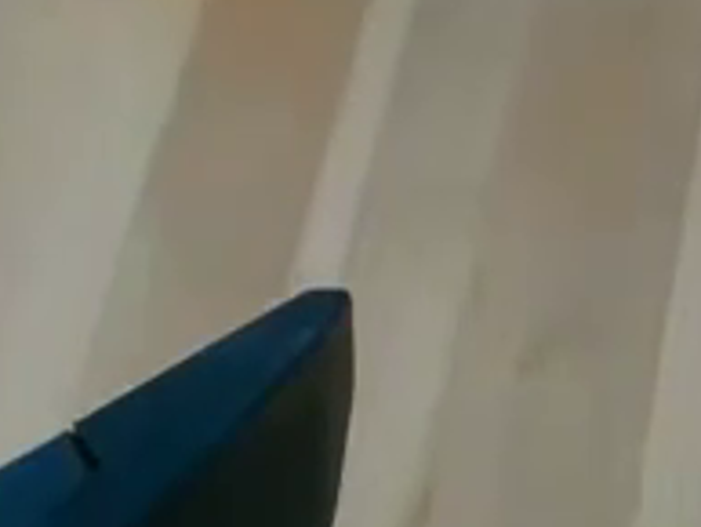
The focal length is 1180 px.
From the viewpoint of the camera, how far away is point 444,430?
0.923 ft

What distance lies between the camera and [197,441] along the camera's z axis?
0.077 m

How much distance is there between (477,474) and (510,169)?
0.246ft

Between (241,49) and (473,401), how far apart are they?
4.63 inches

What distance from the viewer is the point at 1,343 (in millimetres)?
322

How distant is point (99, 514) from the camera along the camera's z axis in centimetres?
6.9

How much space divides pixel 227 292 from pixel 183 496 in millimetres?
237

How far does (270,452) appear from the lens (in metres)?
0.083

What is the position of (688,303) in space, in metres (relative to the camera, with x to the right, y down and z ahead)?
(0.080, 0.010, 0.272)

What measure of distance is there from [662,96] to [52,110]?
6.58 inches

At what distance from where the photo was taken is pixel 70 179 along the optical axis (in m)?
0.330

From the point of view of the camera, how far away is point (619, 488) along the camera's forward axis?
0.266 m

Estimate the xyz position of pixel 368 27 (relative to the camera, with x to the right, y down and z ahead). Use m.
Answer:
(0.006, -0.064, 0.317)

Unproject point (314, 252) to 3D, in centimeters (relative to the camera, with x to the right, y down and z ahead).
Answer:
(-0.8, -0.3, 30.3)

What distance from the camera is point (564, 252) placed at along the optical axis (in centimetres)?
28.4

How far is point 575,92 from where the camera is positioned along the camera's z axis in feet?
0.966
